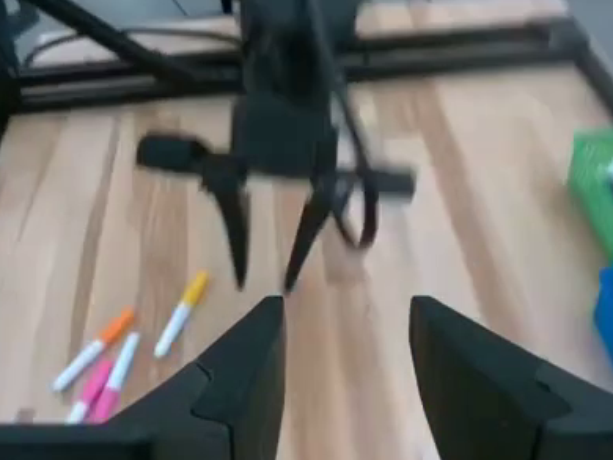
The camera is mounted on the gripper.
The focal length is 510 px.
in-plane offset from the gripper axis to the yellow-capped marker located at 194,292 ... Left 107 millimetres; down 164 millimetres.
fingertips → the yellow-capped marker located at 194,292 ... 373 millimetres.
